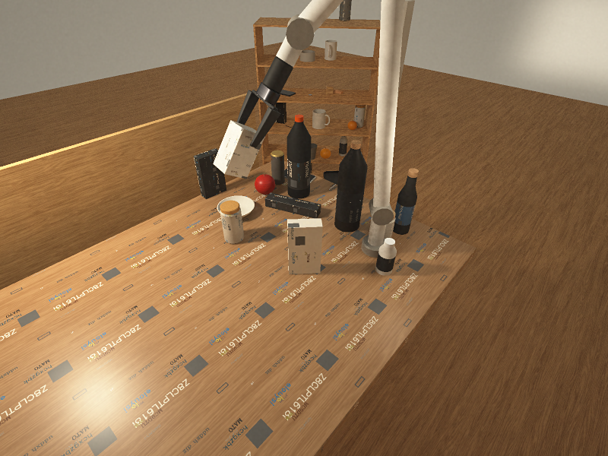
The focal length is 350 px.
Of the two, the bottle @ (406,204) and point (253,172), the farther is point (253,172).
The direct distance between point (300,155) and the bottle @ (406,204) works out to 1.3 feet.
From the viewpoint of this photo, the can @ (277,166) is 4.5 feet away.
Point (300,155) appears at a camera distance of 4.1 feet.
Point (275,412) lies at roughly 2.4 feet from the camera.
Between point (4,177) and the can @ (277,166), the distance is 2.8 feet.
For point (406,358) versus point (315,209), the deeper object is point (406,358).
